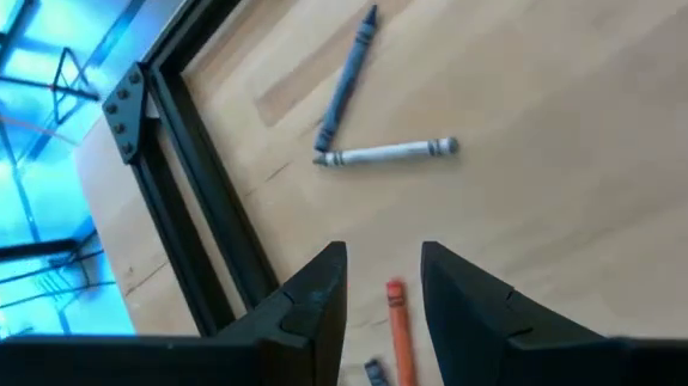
Input: Pick right or left: where are the gripper jaws relative to the orange crayon seen at column 396, row 300 in the photo?
1: right
2: left
Output: 2: left
Input: Direction in the image for moving the grey-blue crayon seen at column 367, row 28 to the orange crayon seen at column 396, row 300? Pick up or down.
1: down
2: up
Output: 1: down
